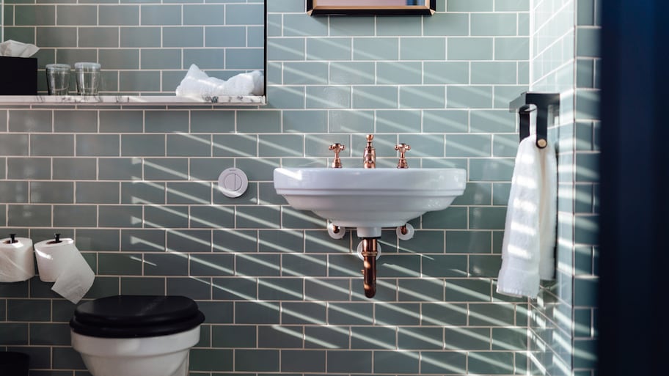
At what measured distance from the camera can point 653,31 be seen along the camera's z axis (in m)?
1.61

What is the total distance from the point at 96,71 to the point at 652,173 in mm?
1956

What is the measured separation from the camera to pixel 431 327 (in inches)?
87.1

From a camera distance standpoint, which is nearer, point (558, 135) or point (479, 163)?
point (558, 135)

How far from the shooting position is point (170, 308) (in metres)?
1.89

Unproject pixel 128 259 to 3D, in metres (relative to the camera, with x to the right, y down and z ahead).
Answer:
(-0.82, 0.29, 2.24)

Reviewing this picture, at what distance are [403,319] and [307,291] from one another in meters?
0.39

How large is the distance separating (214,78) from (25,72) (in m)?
0.72

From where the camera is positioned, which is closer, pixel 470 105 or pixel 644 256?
pixel 644 256

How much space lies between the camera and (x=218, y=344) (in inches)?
87.7

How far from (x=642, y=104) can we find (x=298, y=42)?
1225 mm

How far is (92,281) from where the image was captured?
2189 mm

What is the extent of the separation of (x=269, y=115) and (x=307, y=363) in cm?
99

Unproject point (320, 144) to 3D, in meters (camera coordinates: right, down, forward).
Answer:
(-0.05, -0.17, 2.21)

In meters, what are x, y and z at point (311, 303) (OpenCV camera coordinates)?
(-0.09, 0.45, 2.22)

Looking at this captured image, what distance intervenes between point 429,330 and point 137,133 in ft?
4.55

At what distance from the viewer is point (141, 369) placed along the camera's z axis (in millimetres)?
1808

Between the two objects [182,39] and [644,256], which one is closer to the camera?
[644,256]

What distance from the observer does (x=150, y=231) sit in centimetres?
224

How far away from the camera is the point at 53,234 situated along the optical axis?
7.38 ft

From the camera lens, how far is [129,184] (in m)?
2.24
